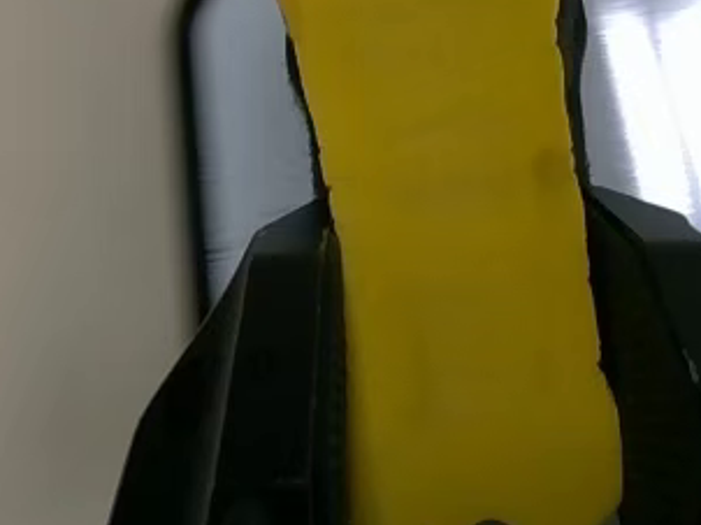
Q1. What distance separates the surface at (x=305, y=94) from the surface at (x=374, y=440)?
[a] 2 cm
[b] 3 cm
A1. [b] 3 cm

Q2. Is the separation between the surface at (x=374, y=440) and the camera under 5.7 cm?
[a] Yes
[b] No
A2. [b] No

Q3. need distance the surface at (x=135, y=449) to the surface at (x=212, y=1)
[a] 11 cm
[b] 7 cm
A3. [b] 7 cm

